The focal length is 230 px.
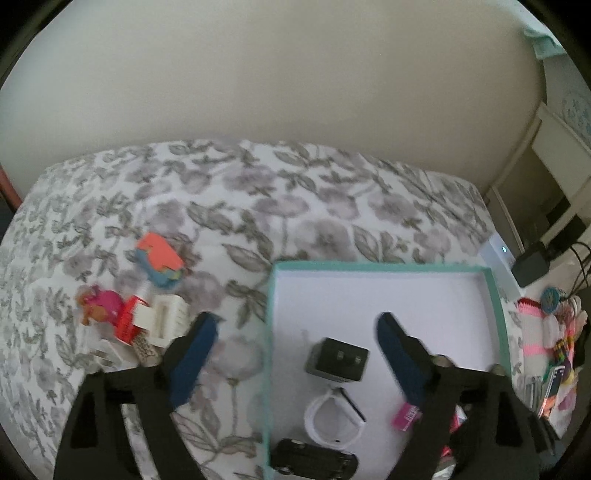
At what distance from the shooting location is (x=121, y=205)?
279mm

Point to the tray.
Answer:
[495,295]

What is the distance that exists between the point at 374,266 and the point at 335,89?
11.86 inches

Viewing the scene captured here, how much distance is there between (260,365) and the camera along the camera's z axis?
191mm

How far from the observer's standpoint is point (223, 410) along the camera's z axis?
0.166m

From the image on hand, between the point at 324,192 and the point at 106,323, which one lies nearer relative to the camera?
the point at 106,323

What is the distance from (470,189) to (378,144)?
0.221 m

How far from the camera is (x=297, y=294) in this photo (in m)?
0.226

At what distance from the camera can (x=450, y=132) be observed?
1.057ft

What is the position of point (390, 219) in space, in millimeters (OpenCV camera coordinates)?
(131, -46, 288)

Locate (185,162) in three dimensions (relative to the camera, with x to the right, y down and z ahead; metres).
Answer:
(-0.183, -0.154, 0.329)

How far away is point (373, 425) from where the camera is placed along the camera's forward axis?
6.33 inches

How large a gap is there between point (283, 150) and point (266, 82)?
131 mm

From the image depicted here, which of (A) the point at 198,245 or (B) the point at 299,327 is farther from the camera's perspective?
(A) the point at 198,245

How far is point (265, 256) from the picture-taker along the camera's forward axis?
0.249 meters

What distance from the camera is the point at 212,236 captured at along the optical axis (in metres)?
0.258

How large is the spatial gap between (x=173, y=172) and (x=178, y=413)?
0.337 metres

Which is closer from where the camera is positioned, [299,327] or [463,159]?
[299,327]
